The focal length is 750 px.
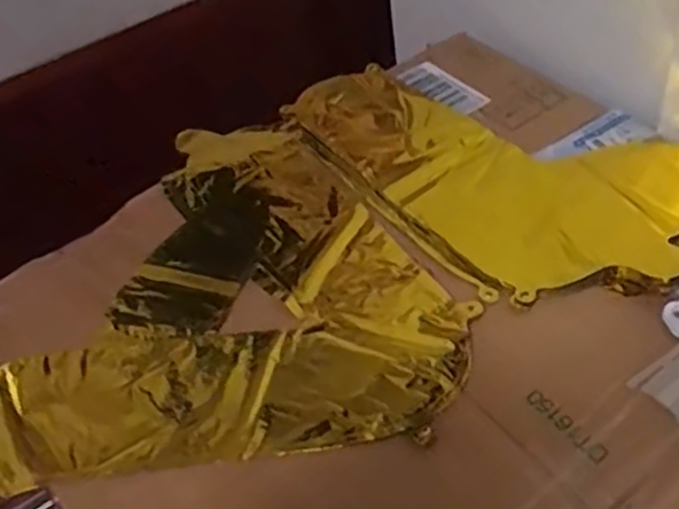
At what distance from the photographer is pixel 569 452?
1.550 ft

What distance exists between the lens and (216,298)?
0.594 metres

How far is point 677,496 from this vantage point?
1.451ft

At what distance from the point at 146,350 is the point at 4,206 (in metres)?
0.662

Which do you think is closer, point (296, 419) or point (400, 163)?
point (296, 419)

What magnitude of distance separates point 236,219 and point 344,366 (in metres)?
0.187

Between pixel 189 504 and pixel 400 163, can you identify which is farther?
pixel 400 163

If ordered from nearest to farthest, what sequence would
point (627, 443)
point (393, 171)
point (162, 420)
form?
point (627, 443)
point (162, 420)
point (393, 171)

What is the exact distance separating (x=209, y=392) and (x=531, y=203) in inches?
11.76

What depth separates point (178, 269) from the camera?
2.048 ft

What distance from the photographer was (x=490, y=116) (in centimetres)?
72.2

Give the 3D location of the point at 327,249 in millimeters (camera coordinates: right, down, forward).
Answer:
(-10, -4, 620)

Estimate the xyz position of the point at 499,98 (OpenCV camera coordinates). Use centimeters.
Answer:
(16.0, -15.7, 73.8)

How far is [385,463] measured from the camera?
1.568 ft

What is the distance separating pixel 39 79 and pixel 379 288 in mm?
637

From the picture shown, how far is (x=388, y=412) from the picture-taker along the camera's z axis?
0.503 metres

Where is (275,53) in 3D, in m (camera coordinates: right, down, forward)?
(-0.098, -0.312, 1.165)

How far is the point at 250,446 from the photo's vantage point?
1.657ft

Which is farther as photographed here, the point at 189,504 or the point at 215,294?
the point at 215,294

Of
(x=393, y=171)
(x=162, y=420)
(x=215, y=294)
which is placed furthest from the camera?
(x=393, y=171)

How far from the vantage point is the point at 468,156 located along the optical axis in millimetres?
674

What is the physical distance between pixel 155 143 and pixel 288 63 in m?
0.246

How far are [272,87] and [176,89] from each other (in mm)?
155
